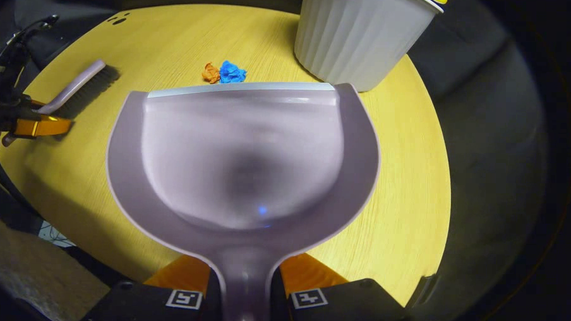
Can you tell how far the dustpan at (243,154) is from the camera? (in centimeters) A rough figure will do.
17 centimeters

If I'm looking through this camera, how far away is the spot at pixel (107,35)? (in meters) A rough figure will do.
0.31 meters

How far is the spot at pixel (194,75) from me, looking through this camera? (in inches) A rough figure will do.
12 inches

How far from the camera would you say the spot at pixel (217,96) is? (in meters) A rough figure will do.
0.16 meters

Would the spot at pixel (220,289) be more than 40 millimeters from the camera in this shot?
yes

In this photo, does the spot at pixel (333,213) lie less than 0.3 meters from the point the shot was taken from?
yes

